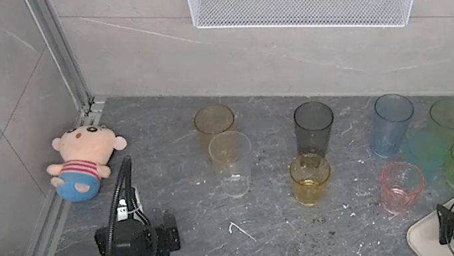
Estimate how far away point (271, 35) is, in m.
1.13
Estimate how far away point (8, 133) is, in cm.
95.7
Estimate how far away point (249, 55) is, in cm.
117.2
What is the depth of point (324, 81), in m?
1.23
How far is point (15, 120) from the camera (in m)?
0.97
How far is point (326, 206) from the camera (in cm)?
103.1
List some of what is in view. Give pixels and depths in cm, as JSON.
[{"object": "blue glass", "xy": [393, 112], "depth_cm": 102.3}, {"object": "clear transparent glass", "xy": [229, 150], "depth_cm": 102.8}, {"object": "dark grey smoked glass", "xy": [312, 120], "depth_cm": 100.2}, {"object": "pink glass", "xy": [400, 185], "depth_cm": 106.1}, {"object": "tall green glass", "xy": [452, 122], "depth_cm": 100.3}, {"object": "teal glass", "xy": [427, 148], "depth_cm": 104.8}]
